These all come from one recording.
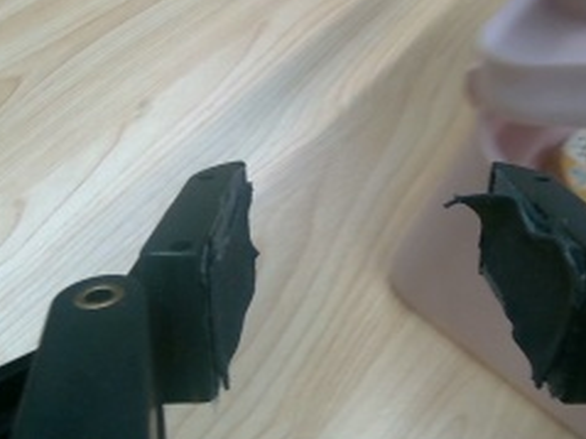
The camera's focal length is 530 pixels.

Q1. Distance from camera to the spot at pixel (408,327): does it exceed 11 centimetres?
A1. yes

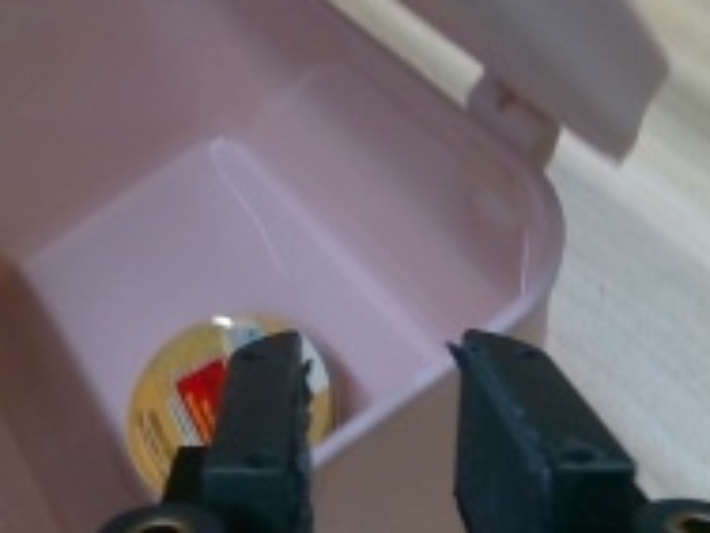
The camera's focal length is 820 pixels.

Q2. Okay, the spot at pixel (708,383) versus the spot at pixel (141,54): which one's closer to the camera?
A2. the spot at pixel (708,383)

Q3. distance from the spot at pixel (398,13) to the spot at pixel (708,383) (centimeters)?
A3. 21.6 centimetres

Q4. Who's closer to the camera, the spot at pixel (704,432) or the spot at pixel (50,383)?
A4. the spot at pixel (704,432)

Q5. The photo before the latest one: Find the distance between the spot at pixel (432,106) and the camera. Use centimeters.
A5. 32.2 centimetres

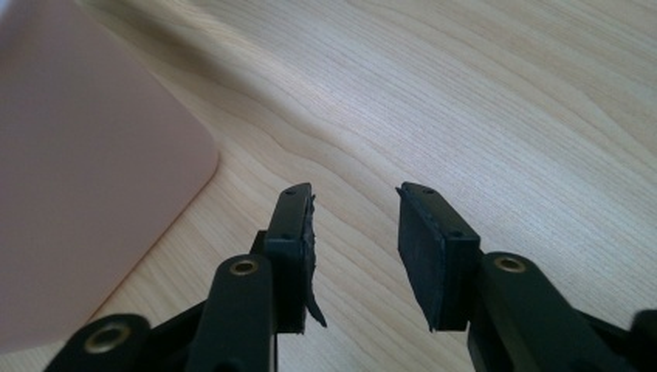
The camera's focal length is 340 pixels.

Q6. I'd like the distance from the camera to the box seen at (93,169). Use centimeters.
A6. 13.3 centimetres

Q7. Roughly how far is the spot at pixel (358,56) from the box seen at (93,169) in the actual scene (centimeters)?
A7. 15.4 centimetres

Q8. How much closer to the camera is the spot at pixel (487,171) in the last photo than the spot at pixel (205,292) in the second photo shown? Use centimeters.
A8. 13.3 centimetres

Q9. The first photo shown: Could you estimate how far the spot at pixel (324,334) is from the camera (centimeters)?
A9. 25.3 centimetres

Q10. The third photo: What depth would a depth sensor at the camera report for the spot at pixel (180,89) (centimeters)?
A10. 22.4 centimetres

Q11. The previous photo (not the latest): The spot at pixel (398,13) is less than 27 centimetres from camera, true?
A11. no

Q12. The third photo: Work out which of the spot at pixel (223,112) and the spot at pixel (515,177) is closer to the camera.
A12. the spot at pixel (515,177)

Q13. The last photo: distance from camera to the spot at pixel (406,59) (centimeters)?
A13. 20.2 centimetres

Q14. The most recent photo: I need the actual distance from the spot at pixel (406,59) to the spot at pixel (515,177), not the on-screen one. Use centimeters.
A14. 9.2 centimetres

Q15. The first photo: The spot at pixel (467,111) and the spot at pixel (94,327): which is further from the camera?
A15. the spot at pixel (467,111)

